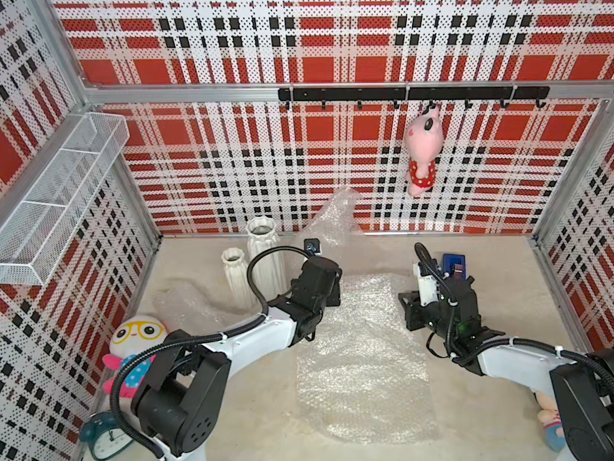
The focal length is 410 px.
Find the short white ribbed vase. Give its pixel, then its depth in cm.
(234, 258), 96.0 cm
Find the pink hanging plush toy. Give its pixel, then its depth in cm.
(423, 135), 91.7 cm
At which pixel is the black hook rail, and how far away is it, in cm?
(400, 95), 89.3 cm
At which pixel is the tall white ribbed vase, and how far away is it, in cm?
(261, 229), 97.0 cm
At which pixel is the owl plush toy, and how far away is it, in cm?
(138, 334), 93.1 cm
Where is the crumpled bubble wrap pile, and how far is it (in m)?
(339, 231), 1.193 m
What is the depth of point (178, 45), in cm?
84.9
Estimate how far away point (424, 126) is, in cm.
91.6
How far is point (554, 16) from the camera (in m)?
0.814
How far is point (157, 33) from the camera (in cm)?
83.1
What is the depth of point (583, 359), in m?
0.522
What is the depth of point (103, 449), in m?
0.812
